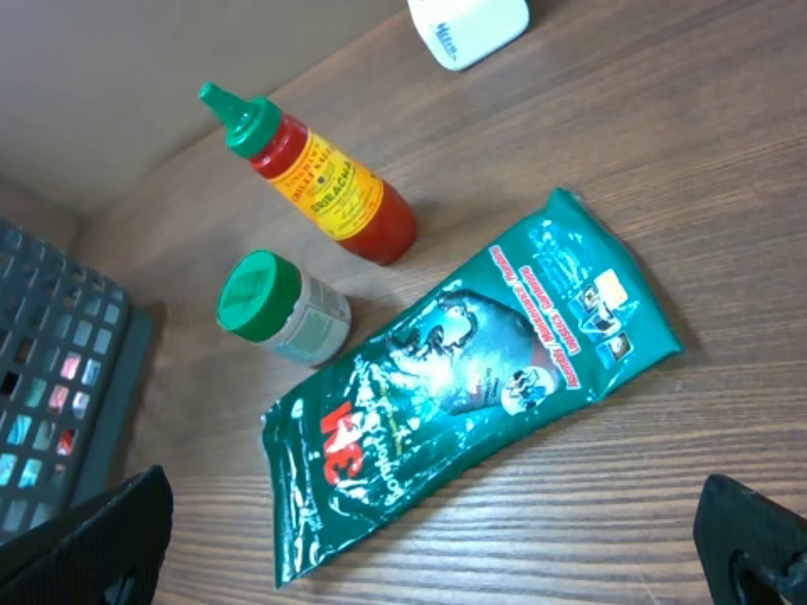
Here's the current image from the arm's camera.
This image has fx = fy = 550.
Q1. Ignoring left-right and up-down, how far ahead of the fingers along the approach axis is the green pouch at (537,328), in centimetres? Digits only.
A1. 21.4

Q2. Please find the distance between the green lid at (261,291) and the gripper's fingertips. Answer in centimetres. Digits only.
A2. 31.3

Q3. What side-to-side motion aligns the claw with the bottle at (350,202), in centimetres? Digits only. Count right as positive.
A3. -6.1

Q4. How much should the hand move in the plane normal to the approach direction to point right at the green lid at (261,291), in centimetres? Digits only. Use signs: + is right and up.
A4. (-12.2, -8.1)

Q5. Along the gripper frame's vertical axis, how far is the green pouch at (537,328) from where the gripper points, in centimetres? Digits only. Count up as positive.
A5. -7.7

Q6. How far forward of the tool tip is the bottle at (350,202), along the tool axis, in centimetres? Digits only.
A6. 30.8

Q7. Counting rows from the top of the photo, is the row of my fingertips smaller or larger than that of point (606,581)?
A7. smaller

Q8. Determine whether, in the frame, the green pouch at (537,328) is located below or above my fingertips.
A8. above

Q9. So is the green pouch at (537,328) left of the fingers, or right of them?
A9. right

